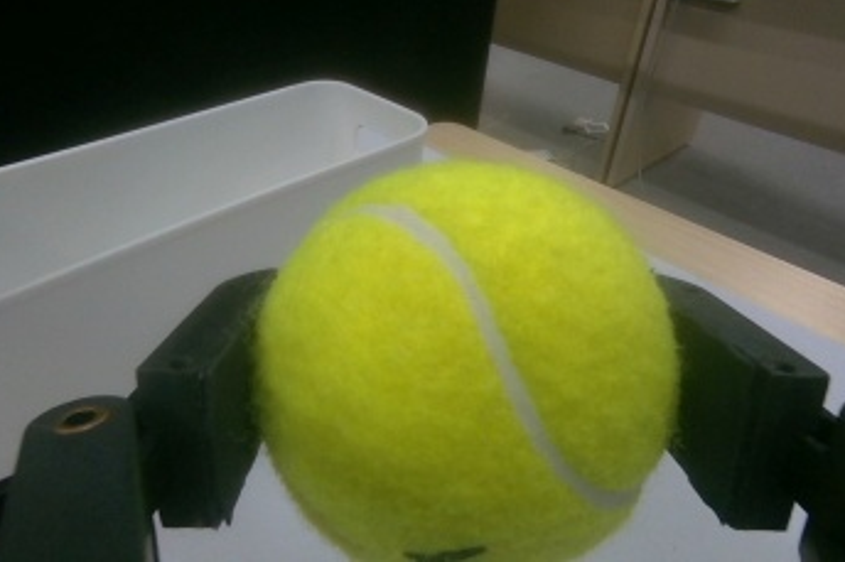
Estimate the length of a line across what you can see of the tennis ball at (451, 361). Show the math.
Physical size ≈ 6.1 cm
Endpoints: (259, 361), (676, 361)
Apparent size = 676 - 259 = 417 px
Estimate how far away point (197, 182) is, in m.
0.296
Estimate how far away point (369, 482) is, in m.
0.068
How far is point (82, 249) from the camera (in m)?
0.267
